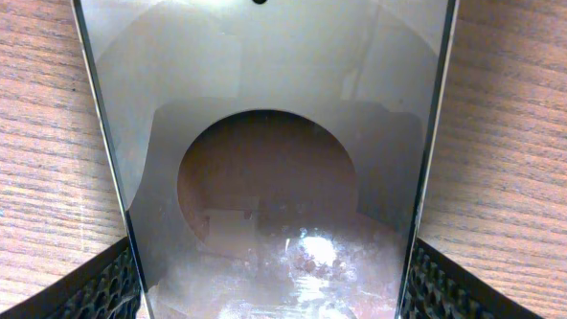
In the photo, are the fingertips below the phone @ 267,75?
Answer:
yes
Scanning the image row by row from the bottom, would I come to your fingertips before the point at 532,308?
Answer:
no
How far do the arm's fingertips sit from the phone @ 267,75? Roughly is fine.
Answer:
2 in
